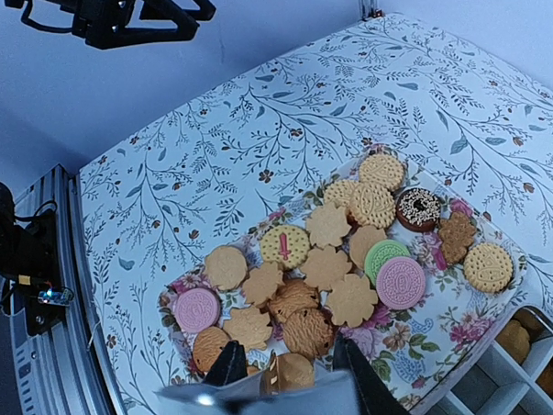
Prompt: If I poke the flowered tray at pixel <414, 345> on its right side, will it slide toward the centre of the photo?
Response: Yes.

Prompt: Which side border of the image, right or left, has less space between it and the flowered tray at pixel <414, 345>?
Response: Right.

